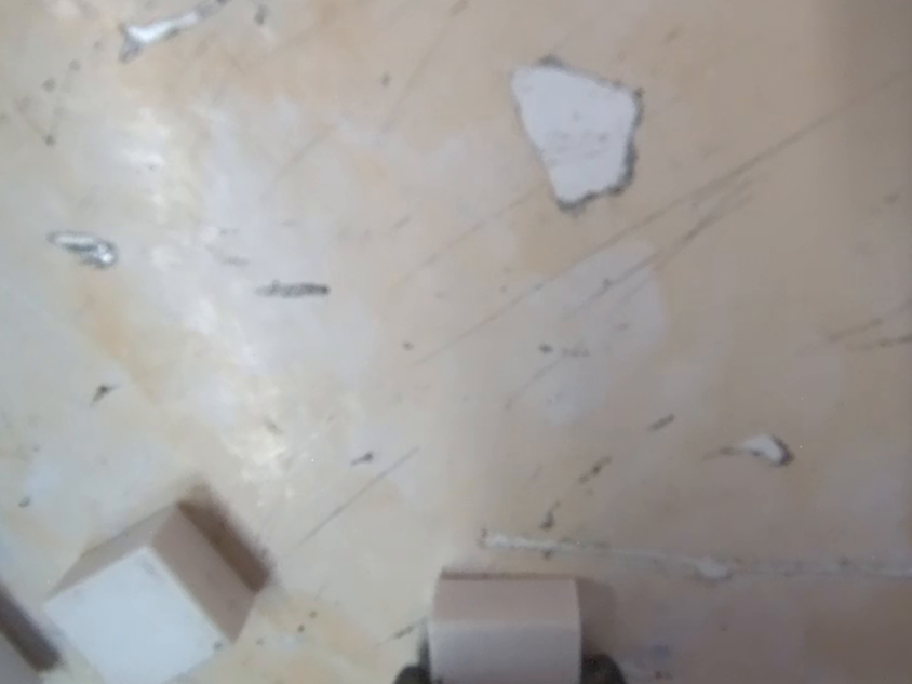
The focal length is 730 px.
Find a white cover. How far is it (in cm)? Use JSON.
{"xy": [508, 640], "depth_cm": 8.7}
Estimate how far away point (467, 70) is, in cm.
6.9
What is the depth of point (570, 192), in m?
0.072
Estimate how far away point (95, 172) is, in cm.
7.4
